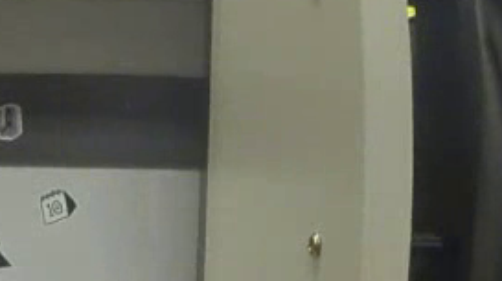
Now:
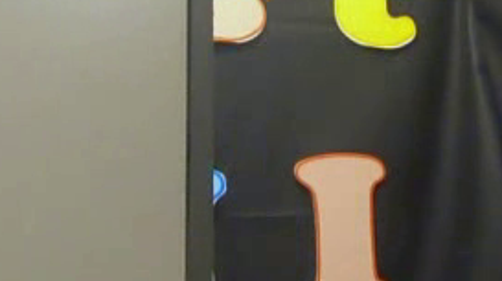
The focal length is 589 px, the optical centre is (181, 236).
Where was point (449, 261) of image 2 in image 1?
[453, 225]
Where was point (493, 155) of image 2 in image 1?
[497, 123]
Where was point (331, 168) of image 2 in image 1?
hidden
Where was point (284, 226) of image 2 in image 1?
hidden
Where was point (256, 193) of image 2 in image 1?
hidden
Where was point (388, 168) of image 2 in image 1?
hidden
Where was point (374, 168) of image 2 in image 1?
hidden
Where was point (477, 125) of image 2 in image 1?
[482, 96]
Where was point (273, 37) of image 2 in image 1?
hidden
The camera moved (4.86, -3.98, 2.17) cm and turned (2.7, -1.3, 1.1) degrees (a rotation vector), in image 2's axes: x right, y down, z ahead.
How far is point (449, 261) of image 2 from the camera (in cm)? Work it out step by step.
In image 1: (453, 225)
Lens distortion: too large to triangulate
Estimated depth ≈ 107.5 cm
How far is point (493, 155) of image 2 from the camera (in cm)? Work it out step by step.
In image 1: (497, 123)
Lens distortion: too large to triangulate
Estimated depth ≈ 103.8 cm
